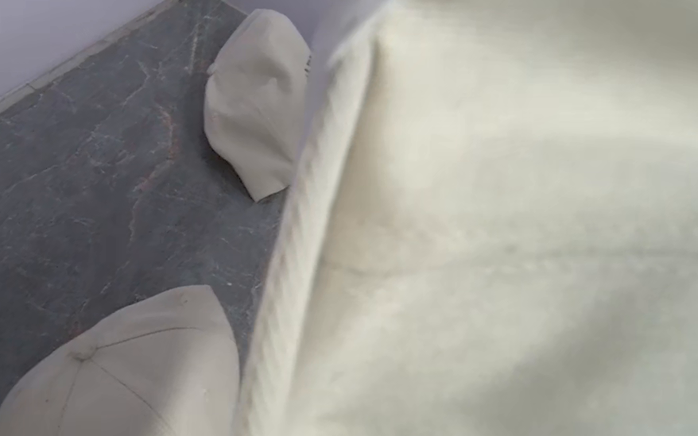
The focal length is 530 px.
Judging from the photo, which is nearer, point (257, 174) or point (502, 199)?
point (502, 199)

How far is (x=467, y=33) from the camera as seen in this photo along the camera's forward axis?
9.0 cm

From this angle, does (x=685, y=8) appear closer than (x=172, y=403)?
Yes

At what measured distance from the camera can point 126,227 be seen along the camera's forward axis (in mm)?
441

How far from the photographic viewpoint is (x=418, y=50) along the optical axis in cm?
8.6

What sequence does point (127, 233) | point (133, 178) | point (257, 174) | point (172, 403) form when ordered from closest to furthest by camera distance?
point (172, 403) < point (127, 233) < point (133, 178) < point (257, 174)

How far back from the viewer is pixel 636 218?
0.326 feet

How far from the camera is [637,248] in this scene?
3.95 inches

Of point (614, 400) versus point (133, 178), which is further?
point (133, 178)

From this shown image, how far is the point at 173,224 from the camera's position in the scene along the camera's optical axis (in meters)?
0.463

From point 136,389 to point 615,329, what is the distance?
21.9cm

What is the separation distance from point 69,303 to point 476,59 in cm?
37.6

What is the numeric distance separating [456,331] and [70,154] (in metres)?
0.467

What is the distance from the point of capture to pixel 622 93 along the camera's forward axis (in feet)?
0.327

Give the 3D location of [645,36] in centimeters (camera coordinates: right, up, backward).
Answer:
(4.2, 2.4, -9.9)

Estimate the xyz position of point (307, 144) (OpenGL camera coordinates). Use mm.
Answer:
(-6, 9, -76)

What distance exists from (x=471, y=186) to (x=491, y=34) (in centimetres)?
2.1

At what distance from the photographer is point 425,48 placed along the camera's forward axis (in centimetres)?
8.7

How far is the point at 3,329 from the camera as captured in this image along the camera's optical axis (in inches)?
13.38

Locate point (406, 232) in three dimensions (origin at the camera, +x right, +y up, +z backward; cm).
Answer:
(0.8, -0.3, -9.0)

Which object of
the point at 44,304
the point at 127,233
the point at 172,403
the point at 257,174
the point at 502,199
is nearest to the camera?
the point at 502,199

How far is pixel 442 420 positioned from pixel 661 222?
0.046 m

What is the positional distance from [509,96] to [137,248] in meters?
0.396
